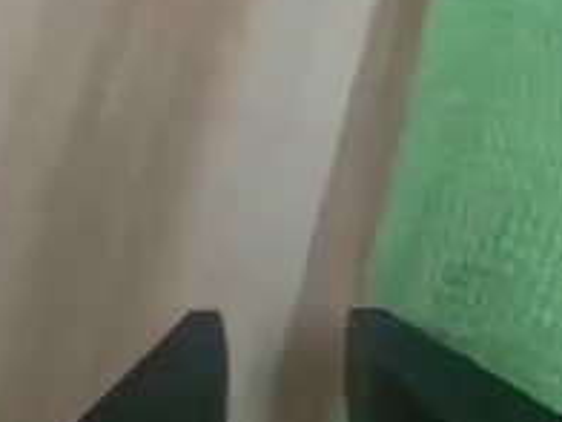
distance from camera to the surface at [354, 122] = 12.7 centimeters
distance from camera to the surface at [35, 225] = 12.1 centimeters
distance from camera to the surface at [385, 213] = 12.3 centimeters
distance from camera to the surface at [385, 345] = 9.7 centimeters
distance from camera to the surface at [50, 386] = 11.9 centimeters
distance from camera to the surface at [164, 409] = 7.7 centimeters
